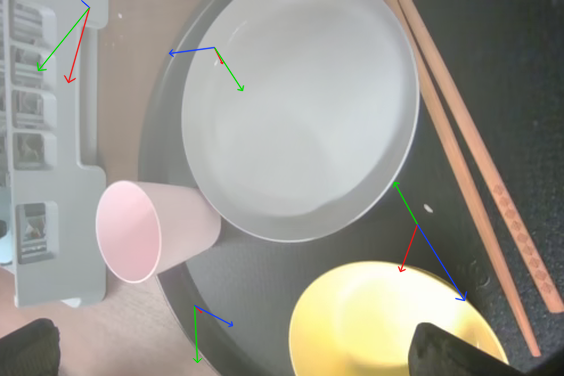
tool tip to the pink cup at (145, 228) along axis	212 mm
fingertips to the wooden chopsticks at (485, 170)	142 mm to the right, then 3 mm up, then 125 mm forward
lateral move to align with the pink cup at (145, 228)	77 mm to the left
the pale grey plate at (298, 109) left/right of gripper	Right
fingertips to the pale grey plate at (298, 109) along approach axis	209 mm
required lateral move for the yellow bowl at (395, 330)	Right
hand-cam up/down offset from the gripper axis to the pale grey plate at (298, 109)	22 mm up
